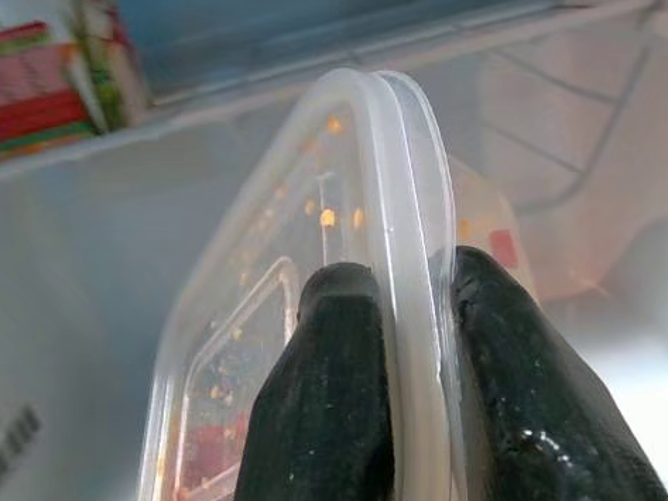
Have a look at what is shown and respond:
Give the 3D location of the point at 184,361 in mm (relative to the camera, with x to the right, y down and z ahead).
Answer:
(-63, 47, 243)

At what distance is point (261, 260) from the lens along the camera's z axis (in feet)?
0.611

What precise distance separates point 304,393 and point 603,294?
12.12 inches

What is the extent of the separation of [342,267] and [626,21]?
0.228 meters

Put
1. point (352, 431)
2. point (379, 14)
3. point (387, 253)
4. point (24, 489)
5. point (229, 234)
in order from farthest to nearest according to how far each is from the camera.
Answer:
1. point (379, 14)
2. point (24, 489)
3. point (229, 234)
4. point (387, 253)
5. point (352, 431)

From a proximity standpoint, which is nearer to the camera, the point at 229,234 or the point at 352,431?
the point at 352,431

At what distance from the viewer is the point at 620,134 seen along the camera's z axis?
0.276 metres

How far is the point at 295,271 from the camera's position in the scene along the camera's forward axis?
16.3cm

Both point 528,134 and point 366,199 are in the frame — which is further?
point 528,134

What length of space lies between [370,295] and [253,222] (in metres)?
0.122

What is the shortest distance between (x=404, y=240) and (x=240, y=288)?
123mm

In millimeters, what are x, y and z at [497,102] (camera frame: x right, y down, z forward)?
(94, -85, 320)

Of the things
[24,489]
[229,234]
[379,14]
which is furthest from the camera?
[379,14]

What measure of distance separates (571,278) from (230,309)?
0.756 ft

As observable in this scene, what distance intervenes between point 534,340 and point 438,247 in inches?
0.98

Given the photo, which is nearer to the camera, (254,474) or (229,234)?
(254,474)

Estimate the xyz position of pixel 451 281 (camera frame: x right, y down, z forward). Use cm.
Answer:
(1.7, 0.5, 8.3)

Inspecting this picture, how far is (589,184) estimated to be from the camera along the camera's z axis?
318mm

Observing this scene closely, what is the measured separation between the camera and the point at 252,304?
19.2 centimetres

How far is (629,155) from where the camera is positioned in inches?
10.74

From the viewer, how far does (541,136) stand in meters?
0.329

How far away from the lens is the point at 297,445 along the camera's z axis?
6.0 cm

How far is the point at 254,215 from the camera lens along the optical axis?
19.4cm
